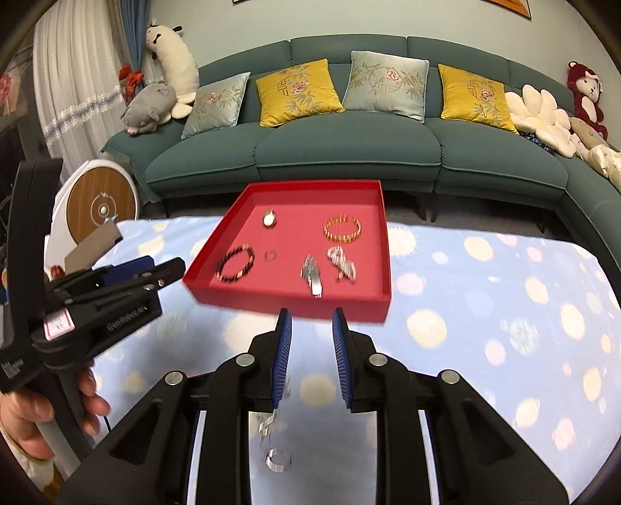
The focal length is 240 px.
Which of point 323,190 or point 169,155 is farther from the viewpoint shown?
point 169,155

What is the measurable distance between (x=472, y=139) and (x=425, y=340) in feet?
2.85

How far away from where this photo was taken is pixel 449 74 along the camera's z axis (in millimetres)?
837

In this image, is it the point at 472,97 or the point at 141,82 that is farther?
the point at 141,82

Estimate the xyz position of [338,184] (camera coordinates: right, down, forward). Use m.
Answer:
(0.047, -0.115, 0.396)

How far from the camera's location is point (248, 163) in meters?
0.89

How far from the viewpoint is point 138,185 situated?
1072 mm

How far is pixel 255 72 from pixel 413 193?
1215 mm

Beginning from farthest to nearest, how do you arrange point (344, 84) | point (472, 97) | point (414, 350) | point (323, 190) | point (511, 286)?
point (344, 84) → point (472, 97) → point (323, 190) → point (511, 286) → point (414, 350)

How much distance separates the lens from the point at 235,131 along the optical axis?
1.02m

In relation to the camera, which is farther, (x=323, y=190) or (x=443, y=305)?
(x=323, y=190)

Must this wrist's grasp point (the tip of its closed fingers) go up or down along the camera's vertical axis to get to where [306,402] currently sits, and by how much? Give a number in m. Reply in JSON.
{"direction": "down", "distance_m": 0.104}

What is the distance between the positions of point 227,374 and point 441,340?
9.01 inches

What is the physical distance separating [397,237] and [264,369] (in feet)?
1.01

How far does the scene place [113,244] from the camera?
43.6 centimetres

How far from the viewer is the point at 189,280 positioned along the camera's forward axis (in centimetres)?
25.9

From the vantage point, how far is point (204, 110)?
111.4 cm

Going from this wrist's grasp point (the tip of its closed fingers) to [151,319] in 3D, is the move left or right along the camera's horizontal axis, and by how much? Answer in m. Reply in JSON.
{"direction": "left", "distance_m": 0.090}

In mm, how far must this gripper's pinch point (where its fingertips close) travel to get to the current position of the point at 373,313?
121

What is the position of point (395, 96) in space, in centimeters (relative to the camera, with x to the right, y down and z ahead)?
(40.1, -73.4, 90.4)

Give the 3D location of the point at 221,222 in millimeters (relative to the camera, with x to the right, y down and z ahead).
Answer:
(-136, -46, 344)

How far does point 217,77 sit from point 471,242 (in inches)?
69.08

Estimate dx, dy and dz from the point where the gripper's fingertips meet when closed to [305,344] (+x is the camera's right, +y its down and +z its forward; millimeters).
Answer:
(-7, 61, 109)

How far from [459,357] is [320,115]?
1113 mm

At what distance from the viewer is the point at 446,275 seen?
0.28 metres

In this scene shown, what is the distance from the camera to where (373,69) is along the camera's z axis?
0.91 meters

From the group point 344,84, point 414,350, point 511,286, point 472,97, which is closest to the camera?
point 414,350
